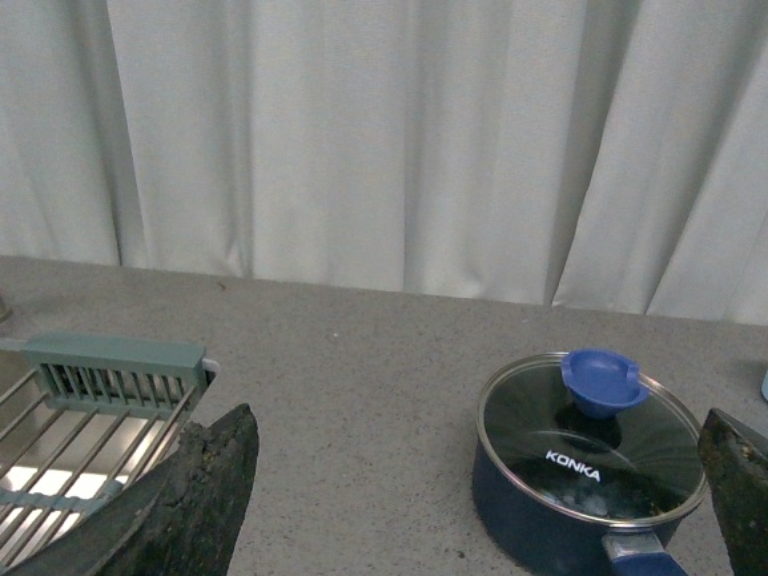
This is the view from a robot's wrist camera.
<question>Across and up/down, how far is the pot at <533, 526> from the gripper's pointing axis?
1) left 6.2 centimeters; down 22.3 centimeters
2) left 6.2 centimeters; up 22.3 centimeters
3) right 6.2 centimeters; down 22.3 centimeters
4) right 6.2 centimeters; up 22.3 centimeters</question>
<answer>3</answer>
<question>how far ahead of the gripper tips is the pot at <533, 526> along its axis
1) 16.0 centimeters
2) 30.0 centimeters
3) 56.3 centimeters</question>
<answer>1</answer>
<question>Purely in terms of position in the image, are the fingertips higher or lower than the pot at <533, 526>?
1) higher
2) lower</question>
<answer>1</answer>
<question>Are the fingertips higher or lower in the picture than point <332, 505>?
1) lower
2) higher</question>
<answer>2</answer>
